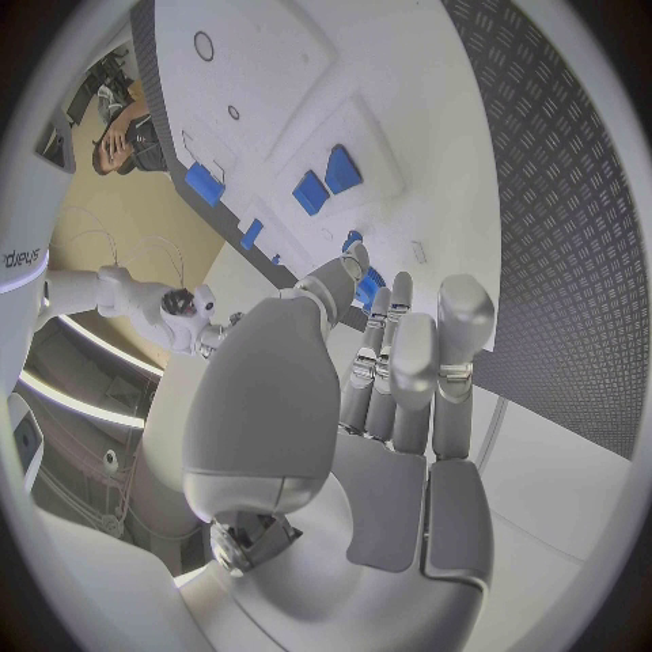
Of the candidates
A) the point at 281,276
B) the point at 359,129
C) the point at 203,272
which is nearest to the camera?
the point at 359,129

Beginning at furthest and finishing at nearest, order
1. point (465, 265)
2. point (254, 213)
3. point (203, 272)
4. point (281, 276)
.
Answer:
point (203, 272)
point (281, 276)
point (254, 213)
point (465, 265)

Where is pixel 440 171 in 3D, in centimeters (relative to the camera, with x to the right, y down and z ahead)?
(5.6, -6.3, 7.1)

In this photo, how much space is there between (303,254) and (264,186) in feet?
0.341

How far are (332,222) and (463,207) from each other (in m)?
0.118

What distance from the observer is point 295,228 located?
215 millimetres

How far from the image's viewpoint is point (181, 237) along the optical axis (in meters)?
1.268

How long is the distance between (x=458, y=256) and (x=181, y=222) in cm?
188.6

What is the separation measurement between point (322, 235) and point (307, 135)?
0.103m

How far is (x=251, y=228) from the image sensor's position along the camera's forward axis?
235 millimetres

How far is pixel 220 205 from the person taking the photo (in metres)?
0.343

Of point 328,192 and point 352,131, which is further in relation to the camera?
point 328,192

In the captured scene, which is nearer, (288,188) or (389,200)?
(389,200)

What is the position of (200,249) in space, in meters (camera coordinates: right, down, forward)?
(-1.246, -0.606, 1.476)

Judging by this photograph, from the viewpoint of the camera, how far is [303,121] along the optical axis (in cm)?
8.7

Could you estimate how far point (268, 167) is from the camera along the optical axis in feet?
0.474

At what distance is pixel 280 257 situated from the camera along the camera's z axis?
0.321 m

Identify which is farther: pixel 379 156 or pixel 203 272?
pixel 203 272

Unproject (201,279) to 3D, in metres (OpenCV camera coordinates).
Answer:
(-1.329, -0.404, 1.638)

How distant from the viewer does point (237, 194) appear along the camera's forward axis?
228 millimetres

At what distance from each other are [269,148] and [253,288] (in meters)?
1.717

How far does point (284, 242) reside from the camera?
0.867 ft

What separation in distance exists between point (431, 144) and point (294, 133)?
0.088 metres
